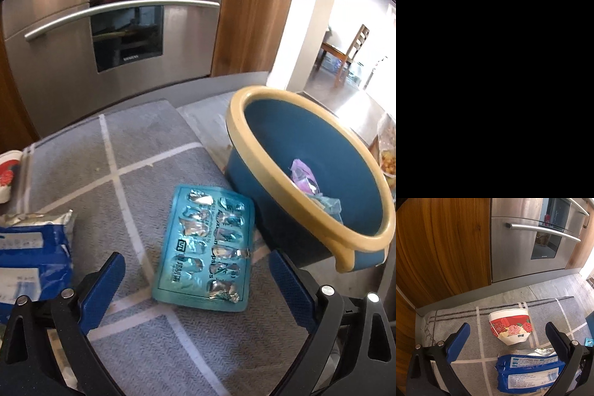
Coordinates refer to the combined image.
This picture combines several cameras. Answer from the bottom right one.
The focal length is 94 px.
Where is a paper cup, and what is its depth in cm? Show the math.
Position in the image: (510, 326)
Endpoints: (491, 330), (530, 321)
Span in pixels = sqrt((530 - 491)**2 + (330 - 321)**2) = 40 px
True span ~ 8.8 cm
Depth = focal length * true span / span in pixels = 94 * 8.8 / 40 = 20.7 cm
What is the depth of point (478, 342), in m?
0.191
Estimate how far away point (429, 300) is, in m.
0.358
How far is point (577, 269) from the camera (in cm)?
75.6
